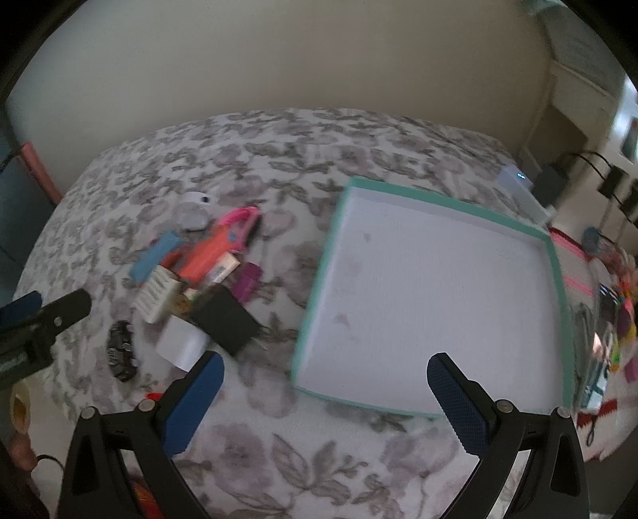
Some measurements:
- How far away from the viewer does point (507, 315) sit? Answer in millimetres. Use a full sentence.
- By my estimate, point (507, 315) is 213 mm from the camera.
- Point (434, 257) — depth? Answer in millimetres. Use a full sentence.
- Point (434, 257) appears at a camera distance of 250 mm.
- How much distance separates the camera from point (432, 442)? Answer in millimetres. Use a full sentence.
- The estimated depth of point (432, 442) from the camera is 166 mm.
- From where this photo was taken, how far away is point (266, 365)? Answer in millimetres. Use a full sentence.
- Point (266, 365) has a depth from the camera of 208 mm.
